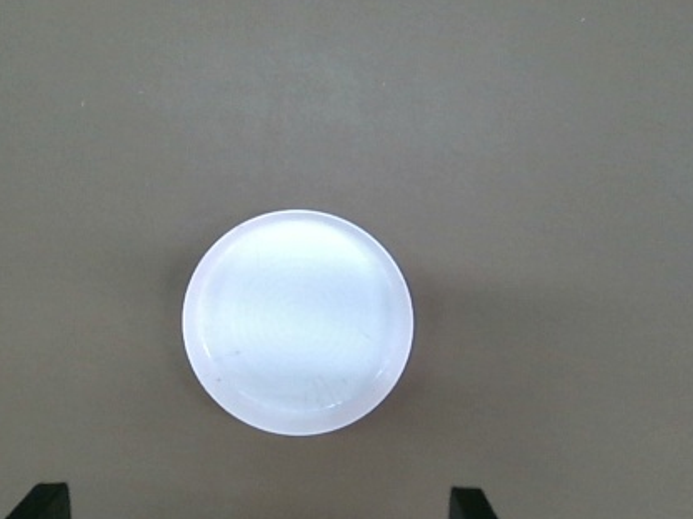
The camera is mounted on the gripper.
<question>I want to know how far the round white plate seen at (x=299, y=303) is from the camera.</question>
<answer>52.6 cm.</answer>
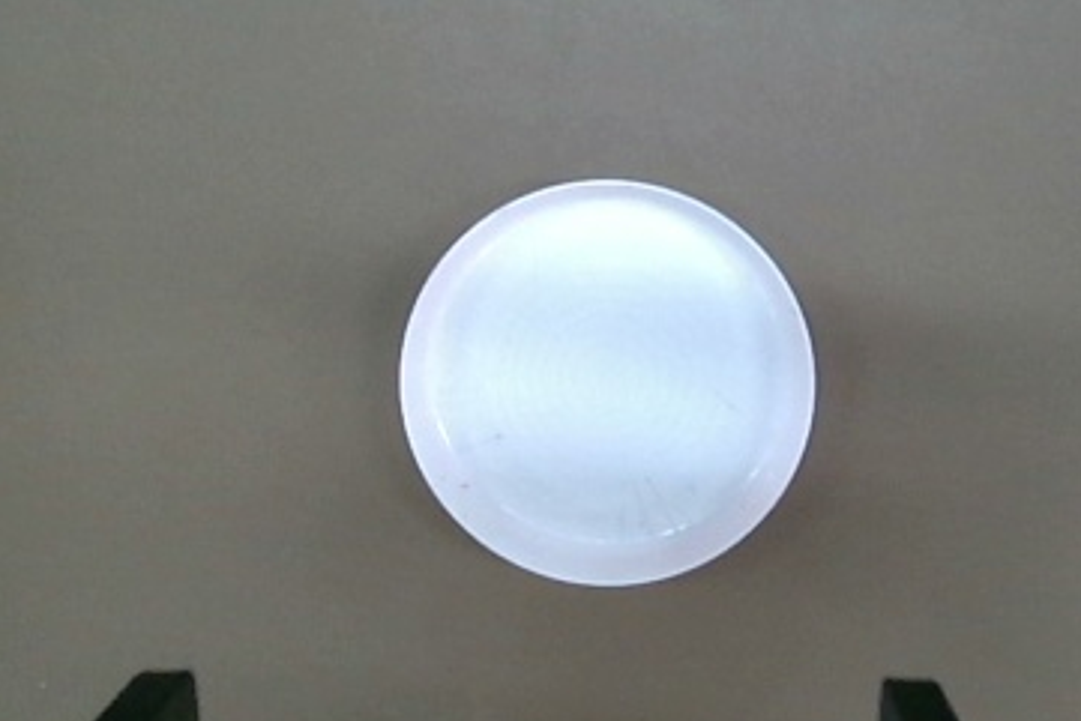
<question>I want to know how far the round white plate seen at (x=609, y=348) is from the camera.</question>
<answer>52.6 cm.</answer>
